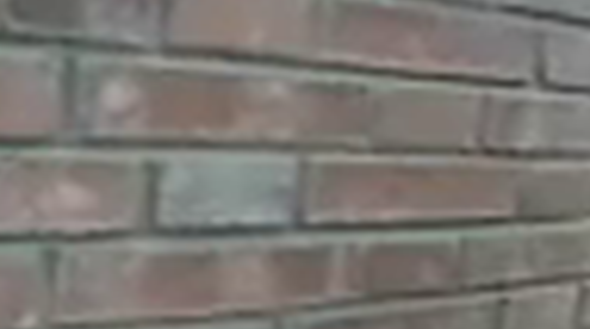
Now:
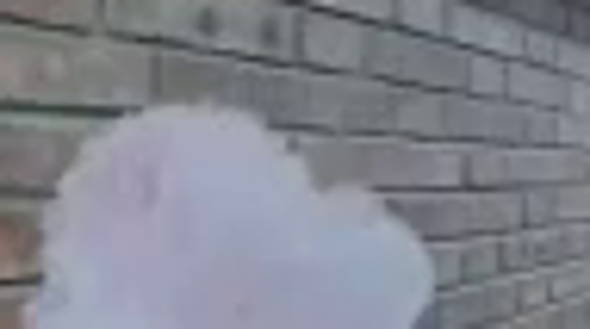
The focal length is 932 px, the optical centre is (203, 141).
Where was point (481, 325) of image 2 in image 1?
out of view
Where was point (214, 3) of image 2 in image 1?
out of view
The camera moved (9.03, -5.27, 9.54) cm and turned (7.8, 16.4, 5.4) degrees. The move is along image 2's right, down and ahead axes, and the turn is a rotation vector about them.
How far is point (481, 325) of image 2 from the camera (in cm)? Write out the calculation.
In image 1: out of view, so can't triangulate
Estimated depth: about 114.2 cm
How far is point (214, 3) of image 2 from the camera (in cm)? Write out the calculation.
In image 1: out of view, so can't triangulate
Estimated depth: about 75.3 cm
